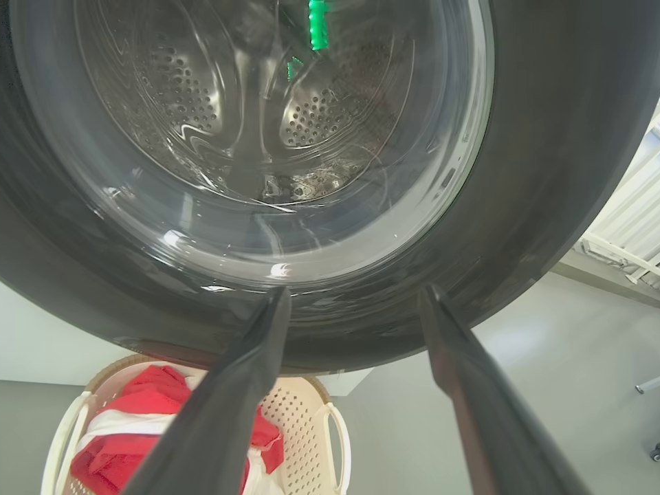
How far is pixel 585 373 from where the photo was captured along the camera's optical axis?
3.660 feet

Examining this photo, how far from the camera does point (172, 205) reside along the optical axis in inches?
12.56

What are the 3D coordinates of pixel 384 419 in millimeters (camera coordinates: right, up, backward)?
(114, -358, -663)

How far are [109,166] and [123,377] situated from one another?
256 millimetres

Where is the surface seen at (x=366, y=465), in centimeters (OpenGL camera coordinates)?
(6.7, -39.9, -57.7)

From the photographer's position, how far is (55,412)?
45.4cm

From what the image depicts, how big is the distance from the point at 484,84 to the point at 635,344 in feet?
6.435

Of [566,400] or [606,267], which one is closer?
[566,400]

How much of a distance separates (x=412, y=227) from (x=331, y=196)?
0.289 ft

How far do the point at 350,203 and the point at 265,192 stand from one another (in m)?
0.086

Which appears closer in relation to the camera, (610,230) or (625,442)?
(625,442)

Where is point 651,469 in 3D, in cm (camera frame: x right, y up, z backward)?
(101.1, -70.0, -88.4)

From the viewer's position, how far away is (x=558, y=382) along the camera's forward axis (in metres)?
1.017

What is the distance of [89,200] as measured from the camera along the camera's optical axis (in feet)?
0.905

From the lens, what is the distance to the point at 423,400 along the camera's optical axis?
744mm

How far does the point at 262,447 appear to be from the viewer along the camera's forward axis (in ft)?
1.371

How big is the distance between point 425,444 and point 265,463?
1.189ft

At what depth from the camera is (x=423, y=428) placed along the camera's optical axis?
0.684m

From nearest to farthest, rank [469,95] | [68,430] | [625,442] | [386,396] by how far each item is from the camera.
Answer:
[469,95], [68,430], [386,396], [625,442]

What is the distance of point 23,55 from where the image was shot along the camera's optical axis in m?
0.223

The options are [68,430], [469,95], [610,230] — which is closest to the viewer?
[469,95]

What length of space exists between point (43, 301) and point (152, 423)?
0.157 m

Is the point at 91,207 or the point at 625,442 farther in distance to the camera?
the point at 625,442
